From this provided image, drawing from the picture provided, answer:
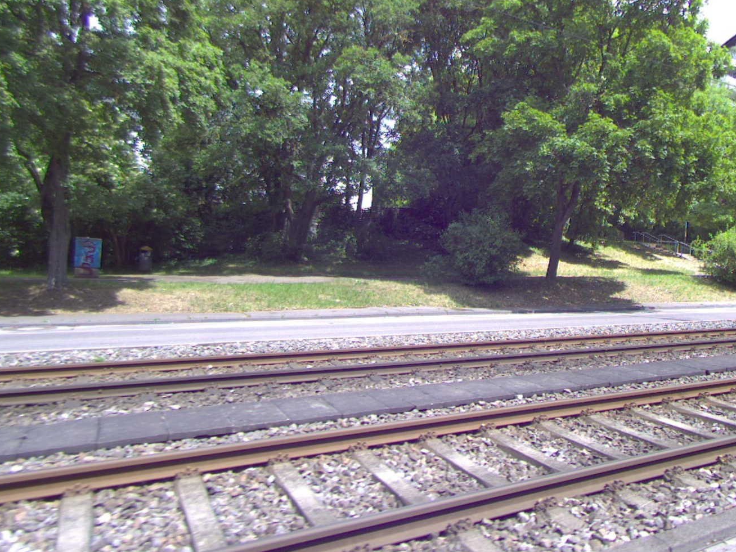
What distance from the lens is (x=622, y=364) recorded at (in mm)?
7460

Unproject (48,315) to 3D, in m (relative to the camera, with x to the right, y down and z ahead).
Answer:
(-6.95, 0.82, 13.03)

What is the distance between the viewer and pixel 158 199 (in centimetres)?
2367

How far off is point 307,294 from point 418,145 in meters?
10.3

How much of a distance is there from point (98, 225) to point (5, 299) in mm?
14095

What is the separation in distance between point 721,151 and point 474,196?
527 inches

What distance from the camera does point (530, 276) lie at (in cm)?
2281

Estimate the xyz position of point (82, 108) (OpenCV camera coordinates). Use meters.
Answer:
(-6.31, -3.59, 13.08)

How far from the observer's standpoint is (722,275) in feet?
90.1

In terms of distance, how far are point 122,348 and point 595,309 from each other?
46.5 ft

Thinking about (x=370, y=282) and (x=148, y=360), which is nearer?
(x=148, y=360)

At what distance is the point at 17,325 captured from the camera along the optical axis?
38.2 feet

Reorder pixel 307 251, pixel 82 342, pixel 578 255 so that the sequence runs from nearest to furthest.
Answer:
pixel 82 342 → pixel 307 251 → pixel 578 255

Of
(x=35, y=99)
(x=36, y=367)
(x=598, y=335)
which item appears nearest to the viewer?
(x=36, y=367)

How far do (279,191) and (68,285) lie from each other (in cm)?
1288

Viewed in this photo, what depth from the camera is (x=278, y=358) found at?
8187 mm

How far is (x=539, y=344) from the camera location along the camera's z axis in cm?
988

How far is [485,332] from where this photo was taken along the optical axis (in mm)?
10577

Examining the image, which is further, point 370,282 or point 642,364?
point 370,282

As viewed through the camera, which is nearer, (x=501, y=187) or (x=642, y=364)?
(x=642, y=364)

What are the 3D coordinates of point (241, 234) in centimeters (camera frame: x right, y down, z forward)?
(-644, -209, 2953)

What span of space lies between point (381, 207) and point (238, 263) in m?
10.3

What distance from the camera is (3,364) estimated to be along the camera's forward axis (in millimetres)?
7067
